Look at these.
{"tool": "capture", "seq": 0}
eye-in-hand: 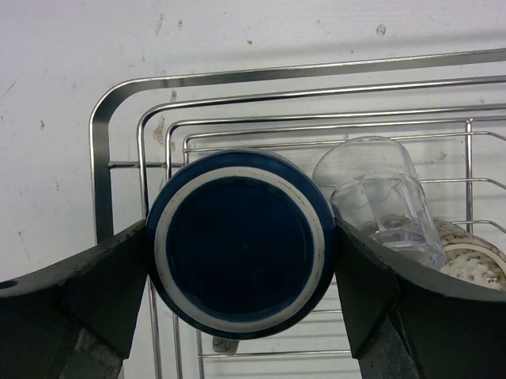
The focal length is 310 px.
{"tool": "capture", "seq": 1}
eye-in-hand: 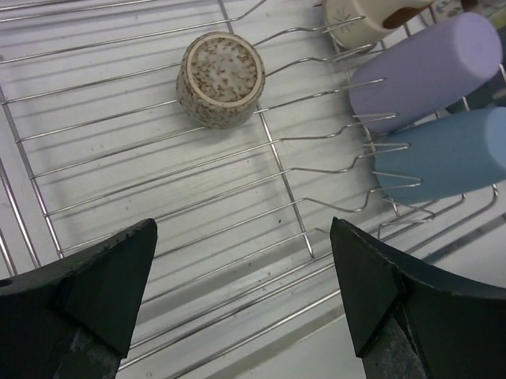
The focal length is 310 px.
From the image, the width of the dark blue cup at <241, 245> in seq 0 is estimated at 8.0 centimeters.
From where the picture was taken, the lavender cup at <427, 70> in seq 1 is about 23.8 centimeters away.
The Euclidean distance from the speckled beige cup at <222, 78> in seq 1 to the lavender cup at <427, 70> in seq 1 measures 16.0 centimeters.
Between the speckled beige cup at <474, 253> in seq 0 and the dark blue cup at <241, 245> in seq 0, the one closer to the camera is the dark blue cup.
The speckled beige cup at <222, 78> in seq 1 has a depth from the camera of 23.6 centimeters.
